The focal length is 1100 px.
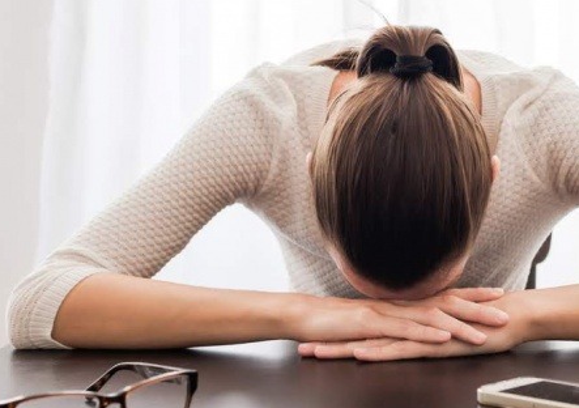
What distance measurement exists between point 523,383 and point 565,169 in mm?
562

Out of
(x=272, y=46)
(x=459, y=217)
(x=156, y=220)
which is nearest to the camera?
(x=459, y=217)

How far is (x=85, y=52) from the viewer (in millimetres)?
2411

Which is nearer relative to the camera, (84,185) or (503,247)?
(503,247)

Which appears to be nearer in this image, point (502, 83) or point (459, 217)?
point (459, 217)

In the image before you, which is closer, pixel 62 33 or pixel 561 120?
pixel 561 120

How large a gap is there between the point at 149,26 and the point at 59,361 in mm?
1470

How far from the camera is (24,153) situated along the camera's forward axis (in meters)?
2.45

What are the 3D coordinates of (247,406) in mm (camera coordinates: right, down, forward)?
(-31, 147, 803)

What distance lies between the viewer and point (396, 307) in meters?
1.05

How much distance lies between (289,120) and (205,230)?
1.09m

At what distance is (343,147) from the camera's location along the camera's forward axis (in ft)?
3.25

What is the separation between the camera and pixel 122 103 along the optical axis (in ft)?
7.88

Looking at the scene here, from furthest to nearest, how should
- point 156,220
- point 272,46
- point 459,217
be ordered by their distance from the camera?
point 272,46
point 156,220
point 459,217

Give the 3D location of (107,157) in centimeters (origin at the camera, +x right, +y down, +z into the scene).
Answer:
(-40, -10, 241)

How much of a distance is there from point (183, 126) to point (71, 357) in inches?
54.0

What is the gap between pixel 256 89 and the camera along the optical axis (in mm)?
1377

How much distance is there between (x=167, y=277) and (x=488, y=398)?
1.71 metres

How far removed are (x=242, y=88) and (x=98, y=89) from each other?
3.63ft

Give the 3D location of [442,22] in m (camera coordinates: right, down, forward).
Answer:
(0.33, -0.39, 2.35)

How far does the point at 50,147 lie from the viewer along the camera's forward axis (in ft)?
7.92

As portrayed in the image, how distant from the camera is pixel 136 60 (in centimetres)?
241

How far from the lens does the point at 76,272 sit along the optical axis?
46.1 inches
